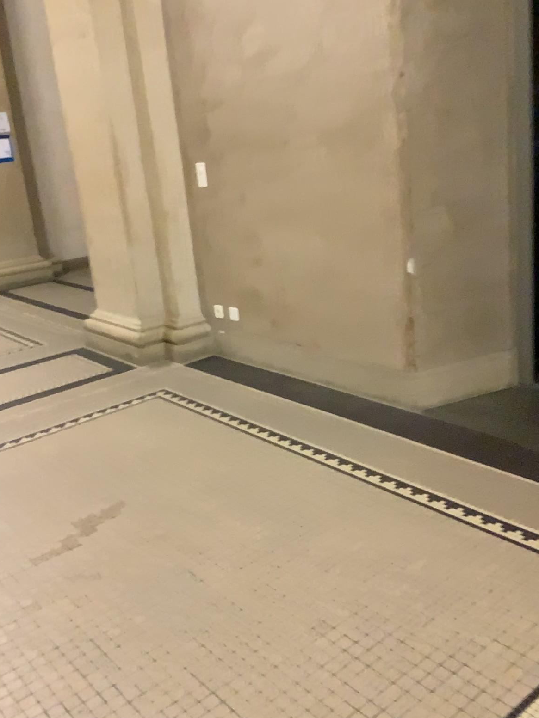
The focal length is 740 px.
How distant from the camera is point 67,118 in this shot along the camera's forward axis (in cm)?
472

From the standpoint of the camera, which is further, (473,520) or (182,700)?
(473,520)

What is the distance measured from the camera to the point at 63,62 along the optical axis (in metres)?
4.57

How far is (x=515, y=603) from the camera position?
216 cm

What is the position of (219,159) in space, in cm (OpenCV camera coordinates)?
(-29, -116, 428)

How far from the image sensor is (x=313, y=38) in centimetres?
346

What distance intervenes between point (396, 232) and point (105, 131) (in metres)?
2.21

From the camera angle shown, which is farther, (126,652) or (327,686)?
(126,652)

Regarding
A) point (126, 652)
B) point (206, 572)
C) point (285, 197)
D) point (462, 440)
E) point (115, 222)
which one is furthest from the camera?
point (115, 222)

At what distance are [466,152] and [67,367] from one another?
2.79m

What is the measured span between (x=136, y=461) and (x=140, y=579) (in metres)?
0.96

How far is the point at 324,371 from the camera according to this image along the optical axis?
406 centimetres

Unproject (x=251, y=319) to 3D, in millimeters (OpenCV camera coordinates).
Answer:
(-111, -241, 4479)

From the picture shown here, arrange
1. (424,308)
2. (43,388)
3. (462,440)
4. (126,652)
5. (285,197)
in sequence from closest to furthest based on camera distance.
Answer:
(126,652) < (462,440) < (424,308) < (285,197) < (43,388)

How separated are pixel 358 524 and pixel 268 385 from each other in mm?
1577

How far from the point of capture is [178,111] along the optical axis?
4468mm

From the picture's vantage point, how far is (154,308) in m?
4.84

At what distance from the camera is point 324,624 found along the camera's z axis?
216 centimetres

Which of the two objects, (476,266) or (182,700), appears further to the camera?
(476,266)

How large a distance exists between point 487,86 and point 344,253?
1.01 meters

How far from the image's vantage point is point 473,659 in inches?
77.2

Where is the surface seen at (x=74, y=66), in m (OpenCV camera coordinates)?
(-1.22, -1.82, 4.55)

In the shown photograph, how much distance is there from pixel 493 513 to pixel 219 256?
8.15 ft
